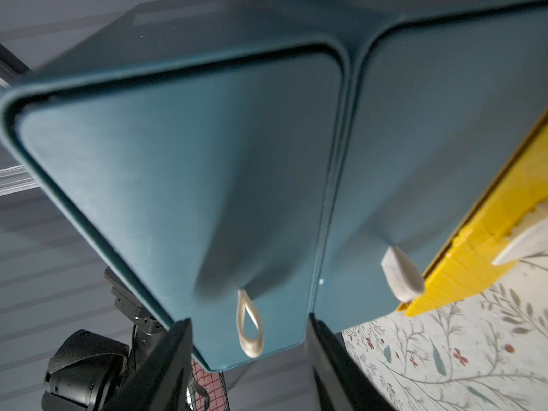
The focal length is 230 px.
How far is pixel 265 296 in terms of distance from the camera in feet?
0.363

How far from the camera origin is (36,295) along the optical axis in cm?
48.9

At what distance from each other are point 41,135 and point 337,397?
0.097 meters

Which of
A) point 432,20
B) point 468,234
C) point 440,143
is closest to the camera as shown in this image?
point 432,20

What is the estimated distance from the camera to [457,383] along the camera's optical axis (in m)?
0.256

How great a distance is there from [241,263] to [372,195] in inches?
2.11

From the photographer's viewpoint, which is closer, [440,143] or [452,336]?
[440,143]

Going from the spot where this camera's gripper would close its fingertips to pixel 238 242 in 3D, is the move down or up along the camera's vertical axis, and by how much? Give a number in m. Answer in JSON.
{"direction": "up", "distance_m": 0.037}

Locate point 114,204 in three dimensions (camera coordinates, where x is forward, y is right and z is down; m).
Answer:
(0.056, -0.042, 0.000)

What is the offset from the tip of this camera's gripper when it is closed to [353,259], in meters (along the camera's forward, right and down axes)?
(0.018, 0.046, -0.025)

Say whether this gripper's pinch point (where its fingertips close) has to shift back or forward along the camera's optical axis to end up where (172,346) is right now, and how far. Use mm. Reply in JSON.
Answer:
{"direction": "back", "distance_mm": 25}

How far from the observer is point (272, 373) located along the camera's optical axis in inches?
21.74

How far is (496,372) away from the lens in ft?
0.700

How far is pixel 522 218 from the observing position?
0.126 meters

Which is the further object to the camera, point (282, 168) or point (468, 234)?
point (468, 234)

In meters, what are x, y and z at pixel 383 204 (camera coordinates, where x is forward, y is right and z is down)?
(0.092, 0.041, -0.001)

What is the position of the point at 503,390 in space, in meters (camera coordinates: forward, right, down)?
(0.212, 0.186, 0.141)

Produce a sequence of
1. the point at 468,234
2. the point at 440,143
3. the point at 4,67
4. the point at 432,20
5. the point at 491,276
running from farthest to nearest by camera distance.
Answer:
the point at 4,67
the point at 491,276
the point at 468,234
the point at 440,143
the point at 432,20

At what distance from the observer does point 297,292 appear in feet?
0.384

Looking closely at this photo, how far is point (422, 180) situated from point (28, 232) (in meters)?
0.781

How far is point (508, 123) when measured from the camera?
0.271 feet

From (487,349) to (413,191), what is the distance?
212 millimetres

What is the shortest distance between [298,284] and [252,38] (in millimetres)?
95

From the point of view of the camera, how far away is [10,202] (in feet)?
1.664

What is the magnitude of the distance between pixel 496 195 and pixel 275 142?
107mm

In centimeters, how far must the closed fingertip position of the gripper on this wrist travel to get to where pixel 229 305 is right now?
1.7

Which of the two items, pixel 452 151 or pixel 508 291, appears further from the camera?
pixel 508 291
